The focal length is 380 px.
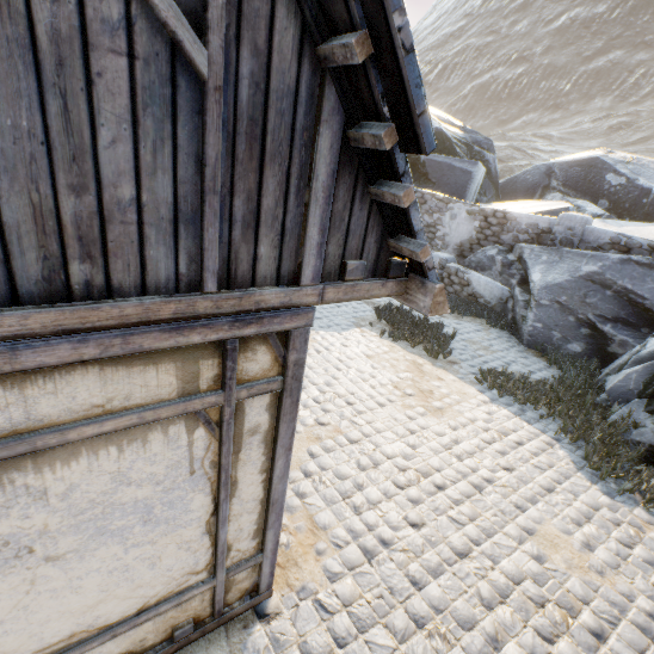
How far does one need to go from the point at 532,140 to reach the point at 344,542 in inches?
2404

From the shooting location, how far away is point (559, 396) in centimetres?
759

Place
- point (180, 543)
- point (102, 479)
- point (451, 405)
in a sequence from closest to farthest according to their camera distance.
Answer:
point (102, 479), point (180, 543), point (451, 405)

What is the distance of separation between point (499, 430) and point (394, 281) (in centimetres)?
504

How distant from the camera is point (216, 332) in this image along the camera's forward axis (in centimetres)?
206

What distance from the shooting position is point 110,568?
241 cm

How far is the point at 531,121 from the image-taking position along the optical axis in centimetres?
6592

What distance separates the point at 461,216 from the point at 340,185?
12.2 metres

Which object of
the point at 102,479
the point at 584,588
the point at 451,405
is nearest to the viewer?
the point at 102,479

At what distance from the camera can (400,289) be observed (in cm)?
283

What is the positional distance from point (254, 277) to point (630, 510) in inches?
249

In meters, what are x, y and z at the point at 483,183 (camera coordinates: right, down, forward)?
(8.11, -7.46, 19.97)

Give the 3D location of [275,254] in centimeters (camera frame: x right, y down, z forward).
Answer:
(-30, -41, 215)

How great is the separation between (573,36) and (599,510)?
95713mm

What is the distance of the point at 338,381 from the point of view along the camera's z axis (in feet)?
23.7

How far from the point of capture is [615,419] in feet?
23.4

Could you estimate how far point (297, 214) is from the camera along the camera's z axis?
2.13 metres

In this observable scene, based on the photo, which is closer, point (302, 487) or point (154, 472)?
point (154, 472)

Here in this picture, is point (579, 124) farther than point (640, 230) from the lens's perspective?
Yes

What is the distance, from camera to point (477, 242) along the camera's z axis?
42.2 feet

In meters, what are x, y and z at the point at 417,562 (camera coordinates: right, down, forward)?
(0.98, 2.57, 4.18)

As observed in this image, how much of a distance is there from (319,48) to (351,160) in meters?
0.56

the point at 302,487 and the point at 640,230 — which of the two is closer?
the point at 302,487
